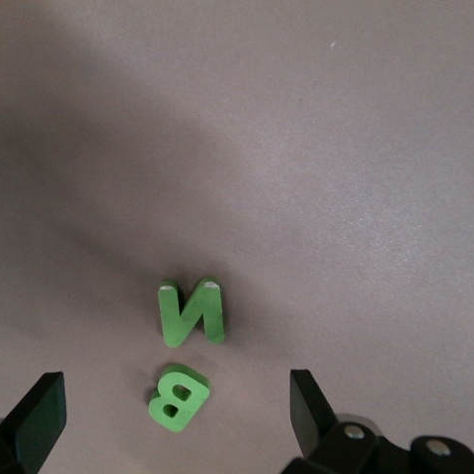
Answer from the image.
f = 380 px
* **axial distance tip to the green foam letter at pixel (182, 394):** 0.03 m.
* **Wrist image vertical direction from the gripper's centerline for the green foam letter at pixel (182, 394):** Down.
